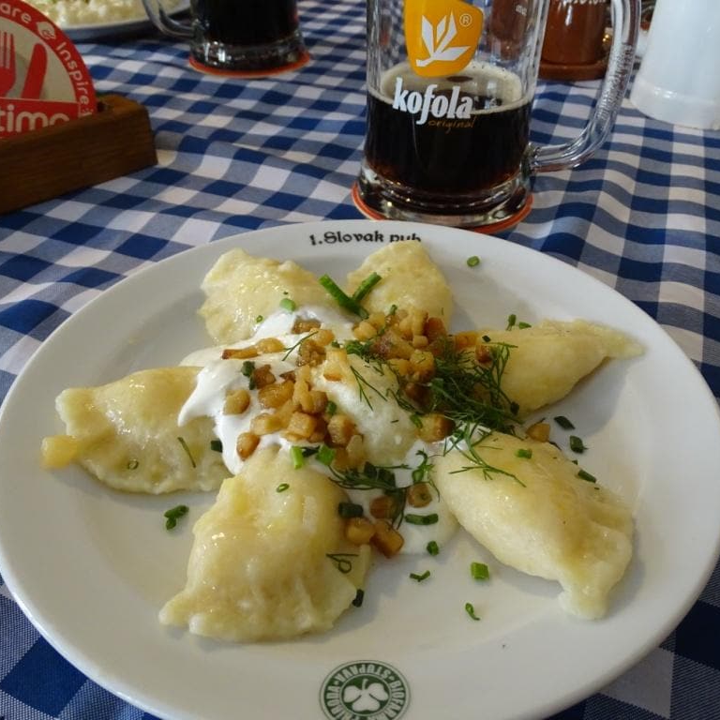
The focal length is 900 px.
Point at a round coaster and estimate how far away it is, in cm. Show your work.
Pixel: (475, 229)
Endpoints: (354, 205), (526, 217)
Apparent size = sqrt((526 - 354)^2 + (217 - 205)^2) = 172 px
Actual size ≈ 9.3 cm
Depth = focal length * actual size / apparent size = 900 * 9.3 / 172 = 48.7 cm
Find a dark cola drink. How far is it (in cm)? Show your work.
Pixel: (447, 129)
Endpoints: (367, 137), (528, 124)
Apparent size = sqrt((528 - 367)^2 + (137 - 124)^2) = 162 px
Actual size ≈ 7.8 cm
Depth = focal length * actual size / apparent size = 900 * 7.8 / 162 = 43.3 cm
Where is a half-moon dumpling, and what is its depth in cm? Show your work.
Pixel: (270, 557)
Endpoints: (205, 634), (332, 482)
Apparent size = sqrt((332 - 205)^2 + (634 - 482)^2) = 198 px
Actual size ≈ 6.6 cm
Depth = focal length * actual size / apparent size = 900 * 6.6 / 198 = 30.0 cm
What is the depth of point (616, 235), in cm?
48.4
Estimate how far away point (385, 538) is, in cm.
30.8
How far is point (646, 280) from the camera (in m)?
0.450
